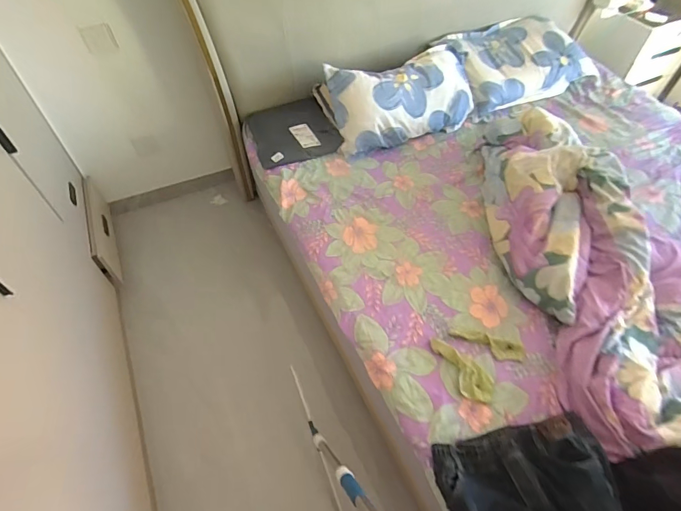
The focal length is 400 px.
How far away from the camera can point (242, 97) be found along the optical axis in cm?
152.7

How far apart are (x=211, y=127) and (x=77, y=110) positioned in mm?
512

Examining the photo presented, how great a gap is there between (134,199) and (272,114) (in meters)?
0.80

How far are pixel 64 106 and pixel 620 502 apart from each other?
207.0 cm

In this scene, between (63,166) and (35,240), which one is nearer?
(35,240)

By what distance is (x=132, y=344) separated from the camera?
1513 millimetres

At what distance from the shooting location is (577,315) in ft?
3.37

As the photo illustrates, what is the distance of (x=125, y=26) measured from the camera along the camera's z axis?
1492 mm

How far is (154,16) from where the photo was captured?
151.9cm

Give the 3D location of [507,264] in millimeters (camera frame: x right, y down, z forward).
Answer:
(485, 25, 1167)

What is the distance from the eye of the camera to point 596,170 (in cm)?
112.9

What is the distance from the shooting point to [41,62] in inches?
56.21

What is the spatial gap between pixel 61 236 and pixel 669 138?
2.24 meters

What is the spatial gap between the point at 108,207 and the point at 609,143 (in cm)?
213.8

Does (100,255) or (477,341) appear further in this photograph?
(100,255)

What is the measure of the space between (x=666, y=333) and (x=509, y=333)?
382 millimetres

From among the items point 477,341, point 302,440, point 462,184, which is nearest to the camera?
point 477,341

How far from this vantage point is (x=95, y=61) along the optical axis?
1.52 meters

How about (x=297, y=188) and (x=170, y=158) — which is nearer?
(x=297, y=188)

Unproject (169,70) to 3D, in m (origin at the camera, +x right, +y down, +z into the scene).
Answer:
(-0.704, -0.762, 1.657)

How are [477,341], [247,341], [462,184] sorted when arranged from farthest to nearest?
[247,341] > [462,184] > [477,341]

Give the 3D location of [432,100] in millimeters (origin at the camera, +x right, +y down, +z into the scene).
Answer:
(357, -600, 1559)

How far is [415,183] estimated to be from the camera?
4.707ft
